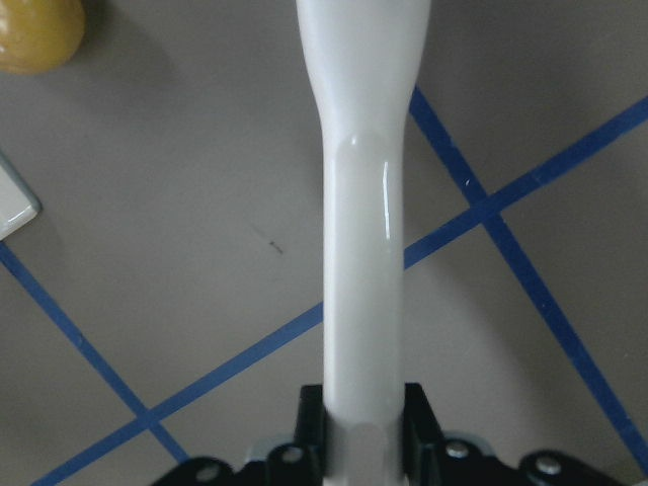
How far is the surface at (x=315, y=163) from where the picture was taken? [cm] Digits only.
24.0
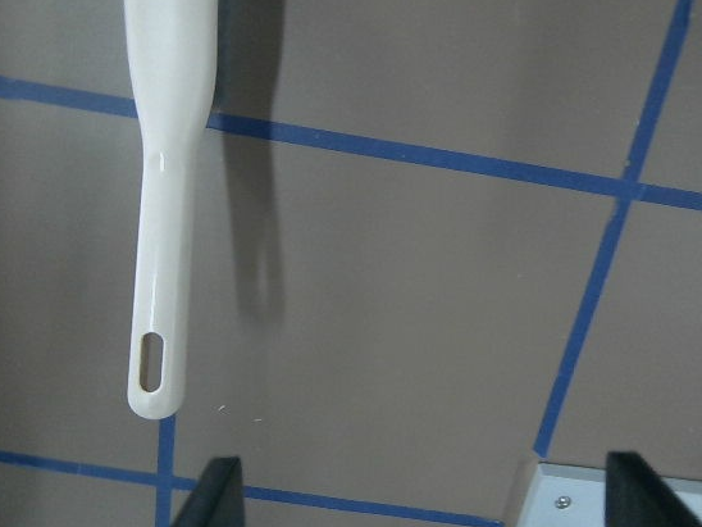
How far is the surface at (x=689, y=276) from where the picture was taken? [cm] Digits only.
32.8
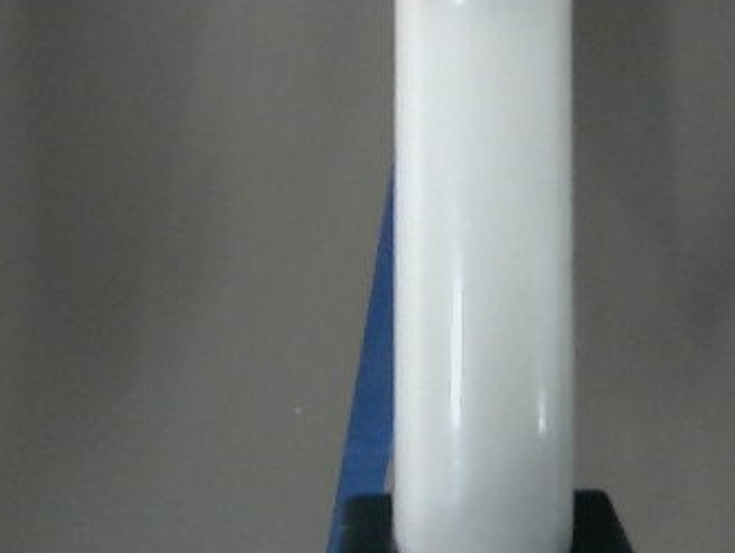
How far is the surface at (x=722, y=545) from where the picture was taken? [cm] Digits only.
22.6
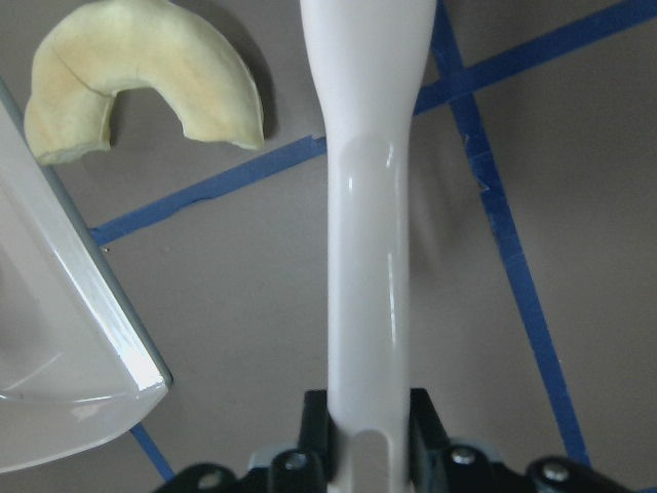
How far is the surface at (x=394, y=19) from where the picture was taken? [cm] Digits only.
12.7
